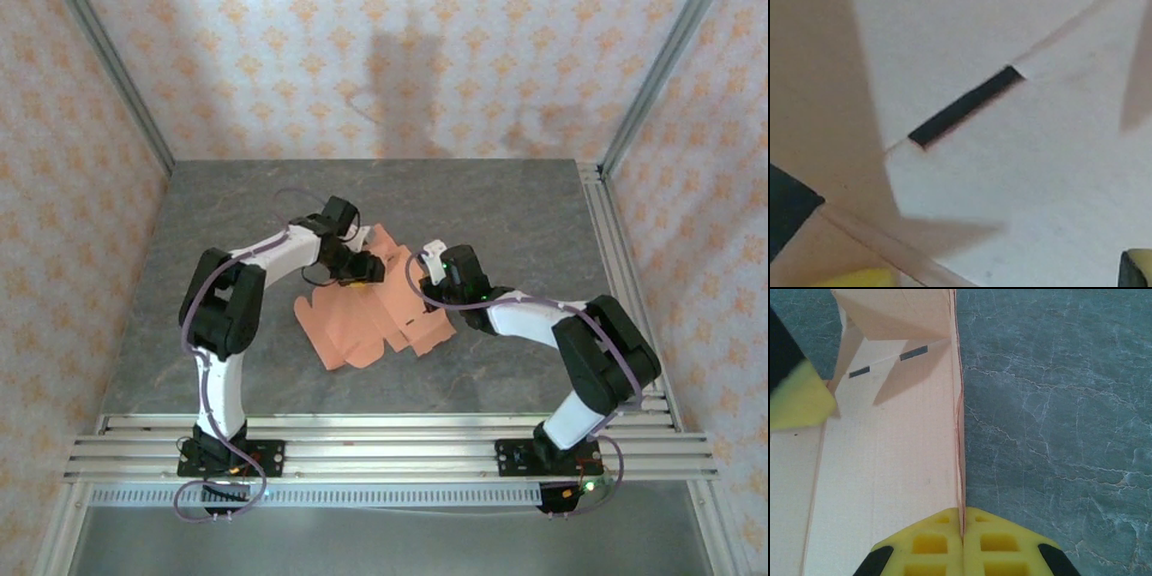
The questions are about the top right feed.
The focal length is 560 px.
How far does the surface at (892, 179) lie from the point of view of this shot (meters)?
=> 0.111
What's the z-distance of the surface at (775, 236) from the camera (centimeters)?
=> 11.6
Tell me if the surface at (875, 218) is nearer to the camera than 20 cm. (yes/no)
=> Yes.
